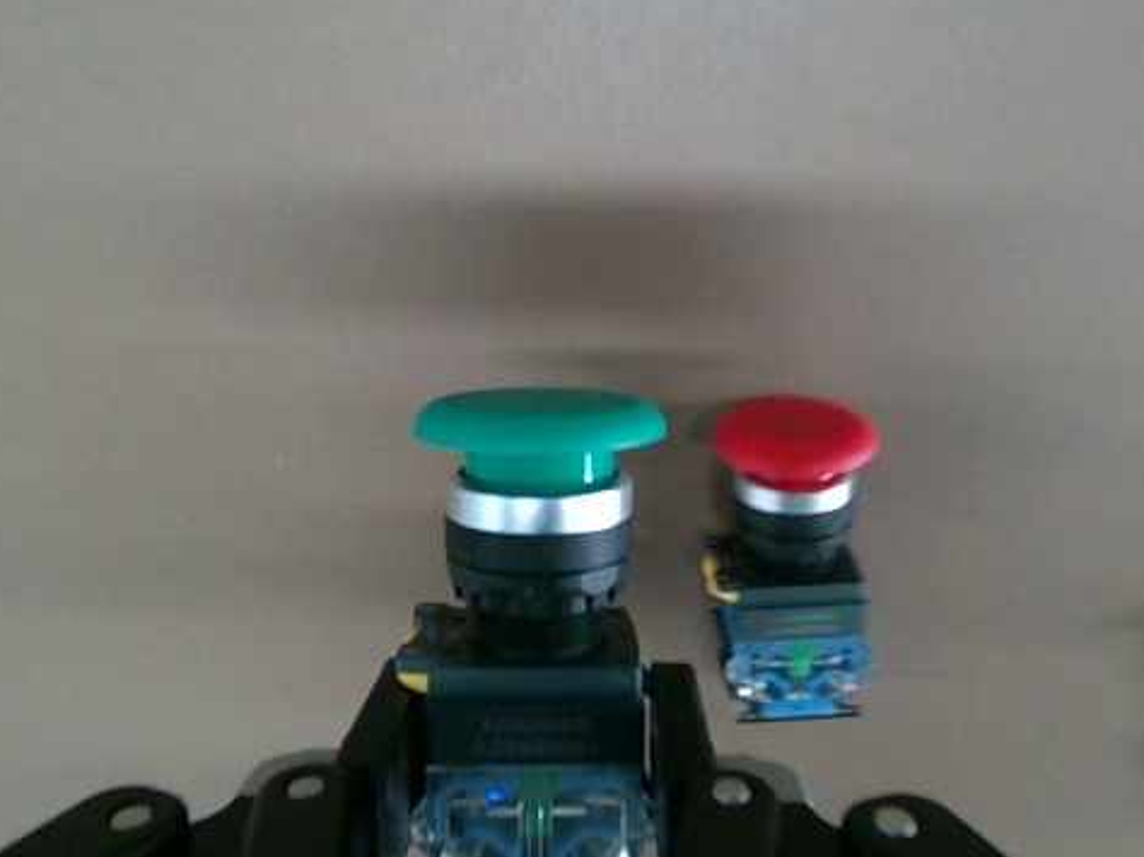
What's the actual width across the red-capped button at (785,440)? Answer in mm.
39 mm

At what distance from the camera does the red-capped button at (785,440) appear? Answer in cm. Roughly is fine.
22 cm

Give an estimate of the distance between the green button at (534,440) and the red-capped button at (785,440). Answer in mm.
102 mm

